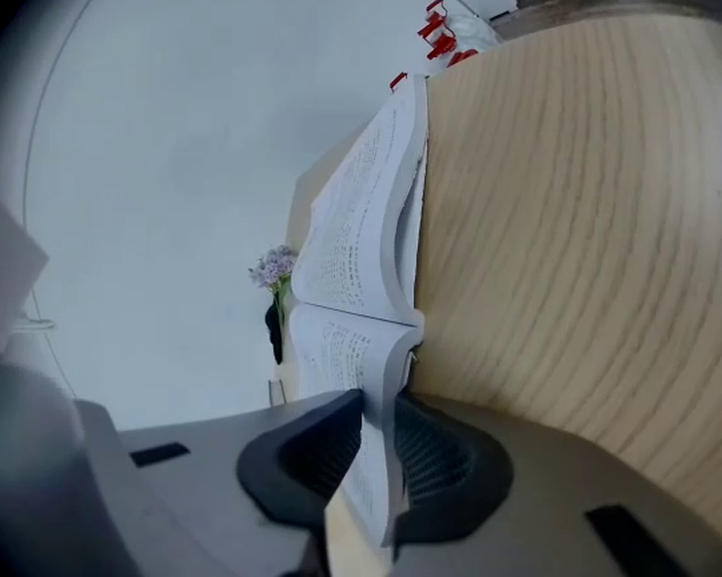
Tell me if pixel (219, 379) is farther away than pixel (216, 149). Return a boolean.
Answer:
true
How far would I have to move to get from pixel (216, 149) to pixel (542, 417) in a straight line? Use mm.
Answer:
~952 mm
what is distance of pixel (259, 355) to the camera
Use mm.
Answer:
~922 mm
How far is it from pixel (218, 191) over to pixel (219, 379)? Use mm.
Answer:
~861 mm
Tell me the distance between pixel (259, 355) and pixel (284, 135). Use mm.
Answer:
~961 mm
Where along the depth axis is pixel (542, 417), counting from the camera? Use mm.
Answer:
~54 mm
